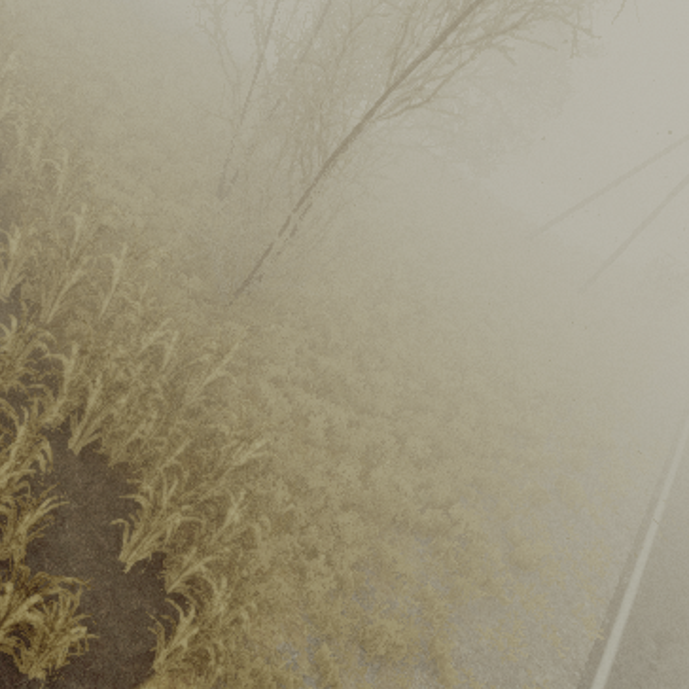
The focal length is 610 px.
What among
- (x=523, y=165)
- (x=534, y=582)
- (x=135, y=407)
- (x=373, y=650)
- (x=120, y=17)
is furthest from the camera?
(x=523, y=165)

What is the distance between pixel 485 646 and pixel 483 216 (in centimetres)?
2326

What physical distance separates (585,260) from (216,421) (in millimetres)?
31710

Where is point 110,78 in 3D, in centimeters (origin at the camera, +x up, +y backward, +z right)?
(750, -1603, -660)

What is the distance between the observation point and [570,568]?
1324 cm

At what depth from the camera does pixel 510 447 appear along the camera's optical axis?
48.2ft

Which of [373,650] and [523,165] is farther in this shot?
[523,165]

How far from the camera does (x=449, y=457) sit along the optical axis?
13232mm

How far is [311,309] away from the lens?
551 inches

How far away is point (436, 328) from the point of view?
697 inches

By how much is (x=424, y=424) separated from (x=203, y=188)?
831 cm

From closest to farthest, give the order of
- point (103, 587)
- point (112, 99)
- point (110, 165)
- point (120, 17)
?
point (103, 587)
point (110, 165)
point (112, 99)
point (120, 17)

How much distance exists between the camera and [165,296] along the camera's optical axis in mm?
10705

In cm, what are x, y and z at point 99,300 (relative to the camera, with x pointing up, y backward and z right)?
(76, -974, -417)

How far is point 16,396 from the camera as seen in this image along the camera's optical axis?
8142 millimetres

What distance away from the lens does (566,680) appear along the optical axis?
10764 mm

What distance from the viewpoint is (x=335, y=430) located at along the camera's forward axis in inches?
466

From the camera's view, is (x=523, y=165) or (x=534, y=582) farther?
(x=523, y=165)

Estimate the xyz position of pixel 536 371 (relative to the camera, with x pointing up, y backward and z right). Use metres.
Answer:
(-0.76, -18.95, 5.53)

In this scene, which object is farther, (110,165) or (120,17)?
(120,17)

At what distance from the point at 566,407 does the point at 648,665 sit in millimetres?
8360

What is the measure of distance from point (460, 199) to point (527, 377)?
14.4 meters
